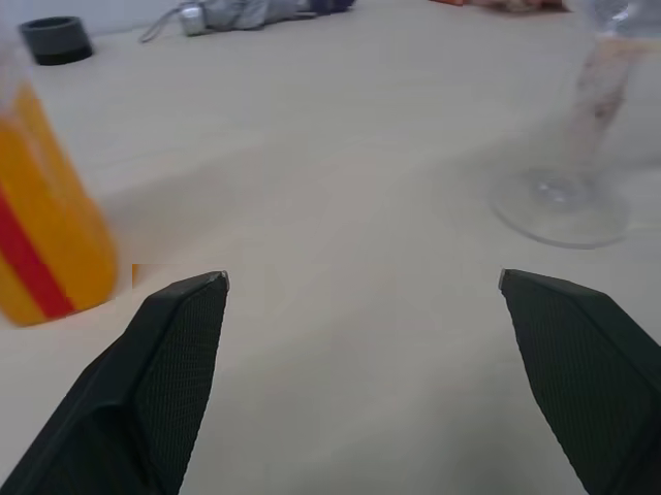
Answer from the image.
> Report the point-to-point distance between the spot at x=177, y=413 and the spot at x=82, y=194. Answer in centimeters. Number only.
15.1
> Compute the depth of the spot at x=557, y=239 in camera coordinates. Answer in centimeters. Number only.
18.9
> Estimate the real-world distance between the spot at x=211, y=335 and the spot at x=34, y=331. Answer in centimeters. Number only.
12.7
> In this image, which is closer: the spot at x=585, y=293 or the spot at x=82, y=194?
spot at x=585, y=293
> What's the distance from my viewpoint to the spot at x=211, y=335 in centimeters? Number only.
8.8
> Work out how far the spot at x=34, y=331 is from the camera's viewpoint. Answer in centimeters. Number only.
16.7
